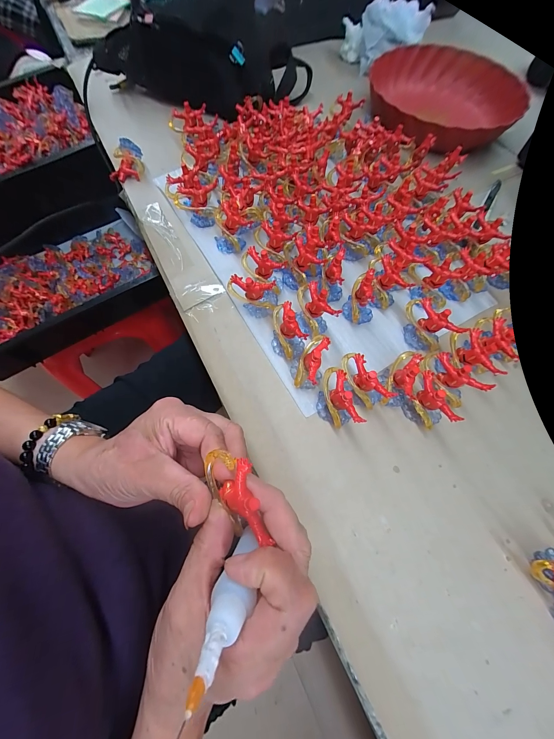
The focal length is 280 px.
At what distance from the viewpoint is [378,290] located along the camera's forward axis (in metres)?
0.32

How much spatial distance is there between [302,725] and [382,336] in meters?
1.02

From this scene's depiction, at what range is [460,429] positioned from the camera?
281 mm

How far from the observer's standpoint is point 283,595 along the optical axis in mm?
129

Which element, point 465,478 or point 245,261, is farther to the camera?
point 245,261

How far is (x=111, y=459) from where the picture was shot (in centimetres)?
19.3

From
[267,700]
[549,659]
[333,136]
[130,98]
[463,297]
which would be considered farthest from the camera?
[267,700]

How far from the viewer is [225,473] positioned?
18.3cm

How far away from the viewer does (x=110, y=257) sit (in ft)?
2.13

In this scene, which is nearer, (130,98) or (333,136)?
(333,136)

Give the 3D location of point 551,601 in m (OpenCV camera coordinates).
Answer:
(0.221, 0.186, 0.225)

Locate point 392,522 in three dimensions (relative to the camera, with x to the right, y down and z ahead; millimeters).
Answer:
(101, 134, 246)

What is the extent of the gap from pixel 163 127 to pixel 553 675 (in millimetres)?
750

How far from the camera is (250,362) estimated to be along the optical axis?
0.993ft

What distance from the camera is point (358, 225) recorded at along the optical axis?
12.30 inches

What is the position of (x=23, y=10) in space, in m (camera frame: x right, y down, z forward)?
(-0.828, -1.174, 0.917)

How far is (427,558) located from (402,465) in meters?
0.07

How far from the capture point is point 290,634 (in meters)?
0.12

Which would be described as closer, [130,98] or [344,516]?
[344,516]

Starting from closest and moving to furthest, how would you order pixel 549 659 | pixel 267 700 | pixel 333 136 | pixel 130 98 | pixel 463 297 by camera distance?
1. pixel 549 659
2. pixel 463 297
3. pixel 333 136
4. pixel 130 98
5. pixel 267 700

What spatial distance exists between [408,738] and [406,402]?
248mm

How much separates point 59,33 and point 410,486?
1020 mm

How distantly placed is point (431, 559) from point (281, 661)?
0.548ft
